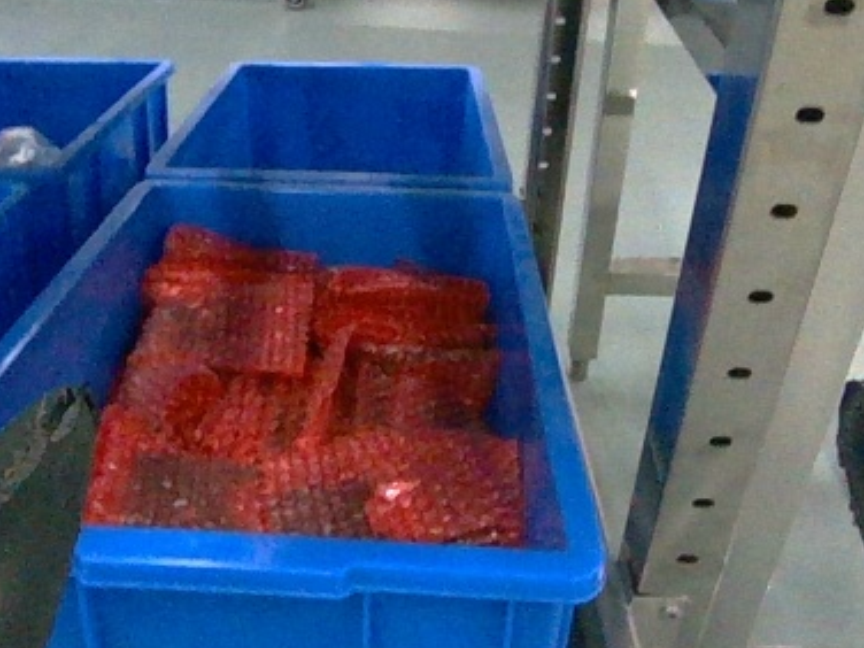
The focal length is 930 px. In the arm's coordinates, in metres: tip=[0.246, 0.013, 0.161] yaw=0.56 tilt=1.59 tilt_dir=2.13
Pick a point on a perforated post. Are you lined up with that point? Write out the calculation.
Perforated post: at (766, 311)
Spot straight below the gripper: below the picture
Error right in the picture: about 0.180 m
Error up in the picture: about 0.302 m
Picture right, in the arm's axes = (cos(yaw), sin(yaw)) = (cos(0.56), sin(0.56)) = (0.847, 0.531)
Picture up, in the arm's axes = (-sin(yaw), cos(yaw)) = (-0.531, 0.847)
Move = error right * picture right + error up * picture up = 0.180 * (0.847, 0.531) + 0.302 * (-0.531, 0.847) = (-0.008, 0.351) m
Target = tip + move = (0.246, 0.013) + (-0.008, 0.351) = (0.238, 0.364) m
Length of the move = sqrt((-0.008)^2 + 0.351^2) = 0.351 m
Lined up (within 0.02 m)? 0.351 >= 0.02, so no
